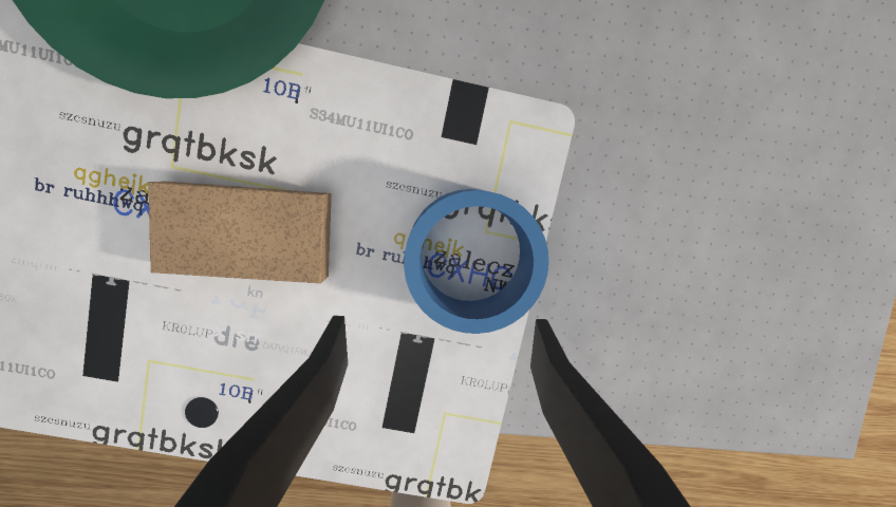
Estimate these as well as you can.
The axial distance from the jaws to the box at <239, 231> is 157 mm.
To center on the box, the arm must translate left.
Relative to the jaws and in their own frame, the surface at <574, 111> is 97 mm to the right, 56 mm up and 214 mm forward.
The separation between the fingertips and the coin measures 288 mm.
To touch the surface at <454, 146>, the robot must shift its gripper 9 mm to the right, 33 mm up and 202 mm forward.
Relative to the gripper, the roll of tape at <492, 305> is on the right.
